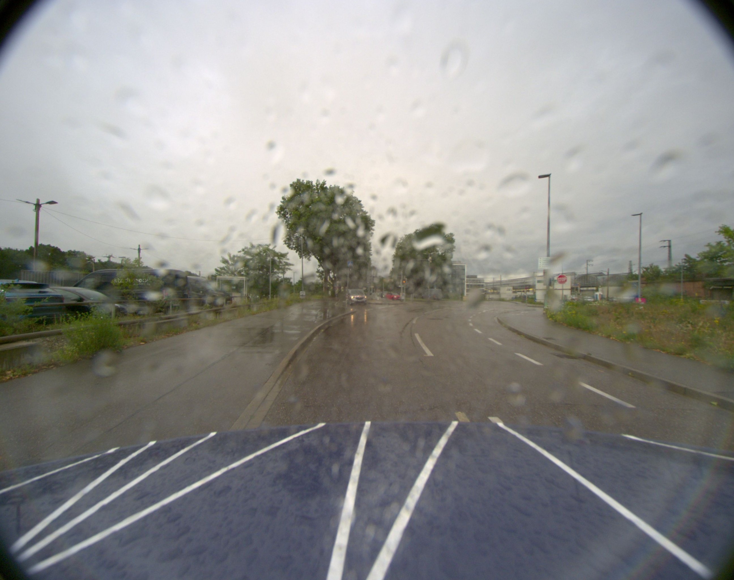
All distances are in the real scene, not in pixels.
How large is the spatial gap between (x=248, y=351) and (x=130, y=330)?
371 cm

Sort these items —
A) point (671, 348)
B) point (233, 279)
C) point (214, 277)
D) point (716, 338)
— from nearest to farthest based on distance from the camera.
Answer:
point (671, 348), point (716, 338), point (233, 279), point (214, 277)

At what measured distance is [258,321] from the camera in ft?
39.5

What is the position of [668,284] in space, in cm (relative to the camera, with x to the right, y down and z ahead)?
(5523, -157, 4744)

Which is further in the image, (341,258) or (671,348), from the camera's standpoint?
(341,258)

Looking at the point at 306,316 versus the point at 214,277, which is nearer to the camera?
the point at 306,316

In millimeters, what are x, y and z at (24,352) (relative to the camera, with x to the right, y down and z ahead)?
(-6067, 1045, 4542)

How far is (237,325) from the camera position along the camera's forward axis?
1047 cm

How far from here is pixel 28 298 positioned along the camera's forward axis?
760 cm

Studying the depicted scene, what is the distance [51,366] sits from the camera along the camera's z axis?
490 cm

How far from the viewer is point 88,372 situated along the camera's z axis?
4.86 meters

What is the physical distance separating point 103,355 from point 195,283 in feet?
47.3

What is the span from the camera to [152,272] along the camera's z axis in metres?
12.6

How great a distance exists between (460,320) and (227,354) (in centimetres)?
1188

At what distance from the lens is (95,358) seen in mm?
5234

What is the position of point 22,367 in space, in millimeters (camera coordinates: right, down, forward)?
(-5916, 1270, 4406)

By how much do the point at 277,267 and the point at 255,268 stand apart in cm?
241

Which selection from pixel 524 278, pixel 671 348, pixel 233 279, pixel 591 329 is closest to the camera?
pixel 671 348

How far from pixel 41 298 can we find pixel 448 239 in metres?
74.2

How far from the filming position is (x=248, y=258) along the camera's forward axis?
27107 mm

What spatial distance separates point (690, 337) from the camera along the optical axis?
718cm

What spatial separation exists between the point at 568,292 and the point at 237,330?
211 ft

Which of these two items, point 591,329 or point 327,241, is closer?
point 591,329
